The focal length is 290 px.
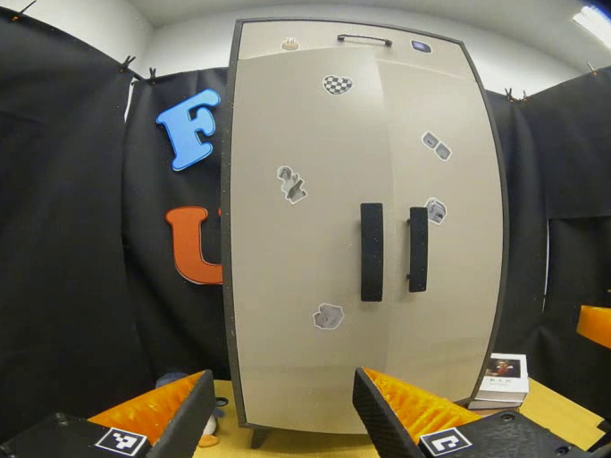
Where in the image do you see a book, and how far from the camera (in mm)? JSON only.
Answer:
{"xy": [502, 378], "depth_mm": 525}

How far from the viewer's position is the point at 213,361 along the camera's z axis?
0.954 m

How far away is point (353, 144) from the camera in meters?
0.416

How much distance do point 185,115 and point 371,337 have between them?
1.051 meters

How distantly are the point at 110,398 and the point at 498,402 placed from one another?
116.9 cm

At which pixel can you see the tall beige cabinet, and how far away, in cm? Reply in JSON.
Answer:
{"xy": [297, 280], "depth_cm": 41.6}

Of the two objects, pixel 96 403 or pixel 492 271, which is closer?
pixel 492 271

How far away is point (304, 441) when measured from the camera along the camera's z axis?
480 millimetres

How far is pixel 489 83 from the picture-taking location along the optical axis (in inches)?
41.18

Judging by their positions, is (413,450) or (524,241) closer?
(413,450)

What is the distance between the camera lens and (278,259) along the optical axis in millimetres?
418

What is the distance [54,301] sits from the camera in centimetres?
54.0

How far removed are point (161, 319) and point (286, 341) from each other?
74.6cm

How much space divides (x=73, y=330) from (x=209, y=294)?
50.5 cm

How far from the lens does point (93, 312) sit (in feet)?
2.210

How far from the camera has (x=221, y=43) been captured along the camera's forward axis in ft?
3.404

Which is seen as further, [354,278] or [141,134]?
[141,134]

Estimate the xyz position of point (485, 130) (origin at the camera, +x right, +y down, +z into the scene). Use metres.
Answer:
(0.345, -0.218, 0.437)

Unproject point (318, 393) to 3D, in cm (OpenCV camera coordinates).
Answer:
(2.7, 31.6, 41.2)
